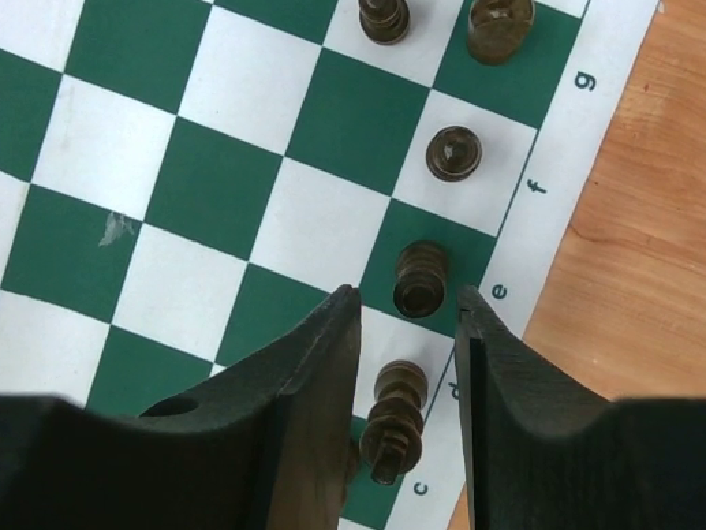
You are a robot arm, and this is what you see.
Operator: Work out how far left or right the dark brown pawn at pixel (385, 17) is from the claw. Roughly is fine. Reply in plain English.
Robot: 7 millimeters to the left to line up with the dark brown pawn at pixel (385, 17).
Operator: How far forward of the tool tip is the board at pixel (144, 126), along the tool axis? Roughly is fine. Reply in plain English.
Robot: 65 millimeters forward.
Operator: How far must the jaws travel forward to reach the level of the dark brown pawn at pixel (385, 17)? Roughly is fine. Reply in plain English.
Robot: Approx. 67 millimeters.
Operator: Relative to the hand, does the board fall on the left or right? Reply in plain English.
Robot: Should be left.
